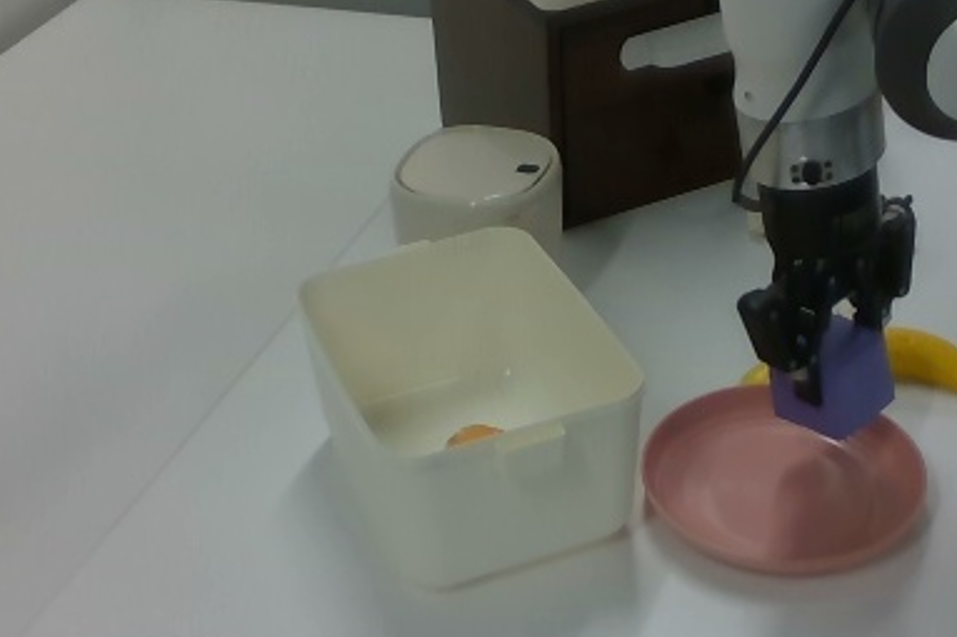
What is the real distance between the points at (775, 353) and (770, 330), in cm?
2.0
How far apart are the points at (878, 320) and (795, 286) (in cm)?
9.6
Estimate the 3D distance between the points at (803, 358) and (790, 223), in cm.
10.3
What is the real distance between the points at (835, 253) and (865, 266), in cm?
5.0
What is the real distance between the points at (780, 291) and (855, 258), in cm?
5.6
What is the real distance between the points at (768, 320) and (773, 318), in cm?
0.4
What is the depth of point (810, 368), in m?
1.015
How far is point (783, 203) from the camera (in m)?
0.942
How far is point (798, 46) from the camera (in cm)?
86.3
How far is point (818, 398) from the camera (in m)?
1.030
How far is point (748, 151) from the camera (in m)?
0.934
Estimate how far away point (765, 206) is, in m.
0.959
